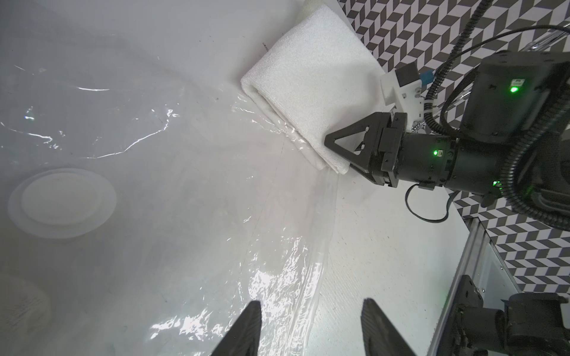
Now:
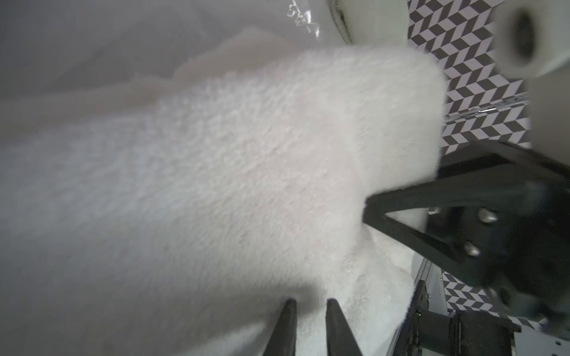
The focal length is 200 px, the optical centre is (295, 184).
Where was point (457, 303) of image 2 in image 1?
[536, 290]
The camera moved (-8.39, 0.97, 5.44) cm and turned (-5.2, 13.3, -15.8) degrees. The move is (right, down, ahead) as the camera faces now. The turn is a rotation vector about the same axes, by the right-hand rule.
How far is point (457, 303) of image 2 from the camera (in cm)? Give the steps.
Same point in image 1: (536, 290)
Lens distortion: small, but non-square pixels can throw off triangulation
Estimated depth ~ 58.4 cm
